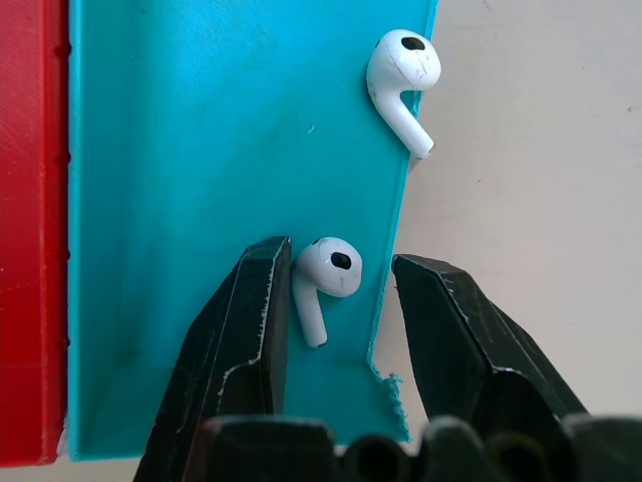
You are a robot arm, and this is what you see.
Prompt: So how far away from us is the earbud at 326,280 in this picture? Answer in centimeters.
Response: 9.6 cm.

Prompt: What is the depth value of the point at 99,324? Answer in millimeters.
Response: 84 mm.

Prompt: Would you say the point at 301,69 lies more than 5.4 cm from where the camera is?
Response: Yep.

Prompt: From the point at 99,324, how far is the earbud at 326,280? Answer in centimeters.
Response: 5.1 cm.

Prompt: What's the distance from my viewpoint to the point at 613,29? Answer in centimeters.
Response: 11.7 cm.

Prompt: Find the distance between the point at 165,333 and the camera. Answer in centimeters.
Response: 10.3 cm.

